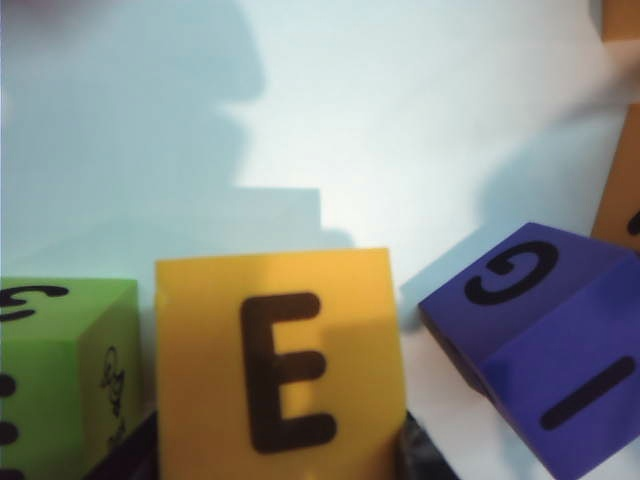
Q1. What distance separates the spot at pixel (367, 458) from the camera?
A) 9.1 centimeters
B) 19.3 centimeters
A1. A

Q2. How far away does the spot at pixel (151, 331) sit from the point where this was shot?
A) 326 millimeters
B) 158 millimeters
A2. B

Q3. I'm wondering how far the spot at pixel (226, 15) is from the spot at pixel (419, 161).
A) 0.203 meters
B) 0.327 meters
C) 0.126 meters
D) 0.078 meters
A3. D

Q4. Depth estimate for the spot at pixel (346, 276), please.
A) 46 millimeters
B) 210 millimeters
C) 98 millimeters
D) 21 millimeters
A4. C

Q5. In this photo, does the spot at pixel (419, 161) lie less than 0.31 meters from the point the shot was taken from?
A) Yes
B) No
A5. A

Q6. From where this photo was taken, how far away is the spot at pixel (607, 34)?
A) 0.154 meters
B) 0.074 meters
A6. A

